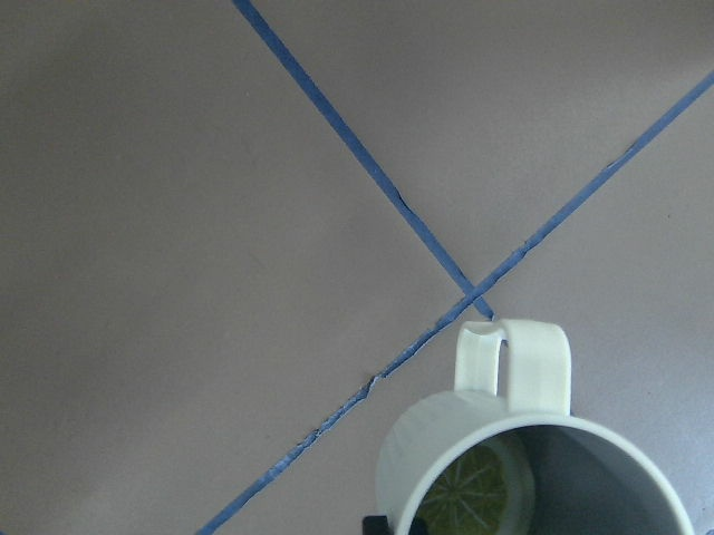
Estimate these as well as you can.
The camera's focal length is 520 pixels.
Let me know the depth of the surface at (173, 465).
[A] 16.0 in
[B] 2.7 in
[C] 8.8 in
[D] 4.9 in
A
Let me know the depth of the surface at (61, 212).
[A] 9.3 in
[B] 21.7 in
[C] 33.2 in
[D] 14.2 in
D
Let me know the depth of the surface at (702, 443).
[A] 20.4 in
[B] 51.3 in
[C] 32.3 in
A
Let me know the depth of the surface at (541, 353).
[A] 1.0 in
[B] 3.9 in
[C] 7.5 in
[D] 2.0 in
C
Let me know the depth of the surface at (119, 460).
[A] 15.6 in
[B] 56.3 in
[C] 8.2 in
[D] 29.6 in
A
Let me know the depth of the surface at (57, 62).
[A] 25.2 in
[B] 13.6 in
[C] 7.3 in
B
